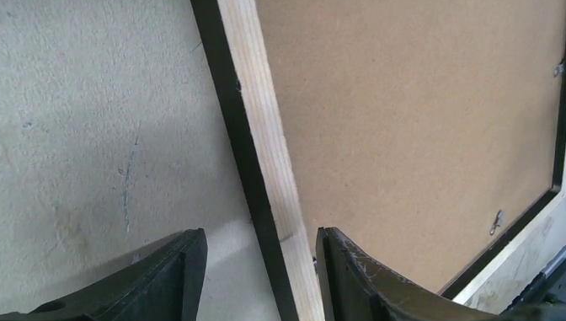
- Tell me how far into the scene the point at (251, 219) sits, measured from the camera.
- Its depth is about 16.7 cm.
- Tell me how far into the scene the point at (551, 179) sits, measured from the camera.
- Its depth is about 36.1 cm.
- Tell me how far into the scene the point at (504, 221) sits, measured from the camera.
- Its depth is about 31.5 cm.
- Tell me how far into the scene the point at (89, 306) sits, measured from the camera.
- Its depth is about 6.9 cm.
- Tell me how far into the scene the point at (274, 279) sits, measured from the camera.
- Its depth is about 17.6 cm.
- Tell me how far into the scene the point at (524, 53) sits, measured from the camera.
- Its depth is about 27.2 cm.
